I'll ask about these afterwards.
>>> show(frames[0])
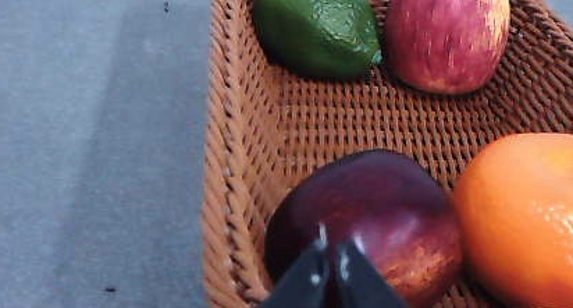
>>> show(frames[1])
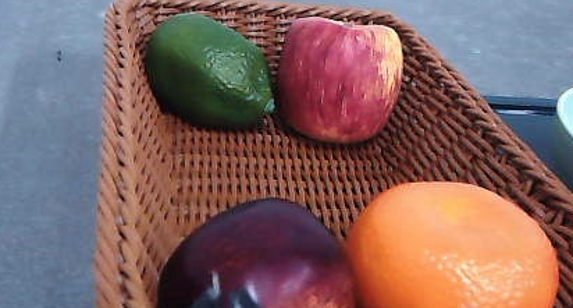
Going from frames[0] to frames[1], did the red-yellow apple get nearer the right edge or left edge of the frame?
left edge
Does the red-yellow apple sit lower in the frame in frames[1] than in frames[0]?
yes
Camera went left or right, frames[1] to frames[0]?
left
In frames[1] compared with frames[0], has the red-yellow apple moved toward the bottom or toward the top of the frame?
toward the bottom
